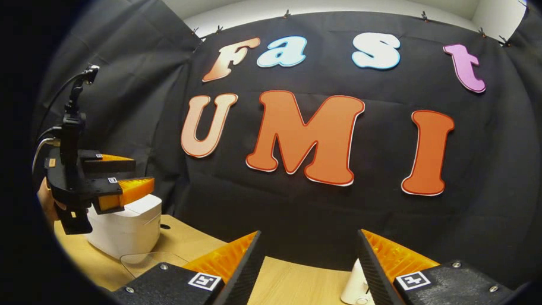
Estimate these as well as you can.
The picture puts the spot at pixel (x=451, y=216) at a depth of 37 centimetres.
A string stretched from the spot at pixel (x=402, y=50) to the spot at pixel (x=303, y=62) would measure 43 centimetres.
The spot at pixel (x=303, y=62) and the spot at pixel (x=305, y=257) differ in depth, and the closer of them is the spot at pixel (x=305, y=257).
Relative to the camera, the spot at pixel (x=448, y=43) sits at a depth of 45 centimetres.
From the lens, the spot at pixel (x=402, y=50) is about 53 centimetres away.
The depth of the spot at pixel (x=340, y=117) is 55 centimetres.
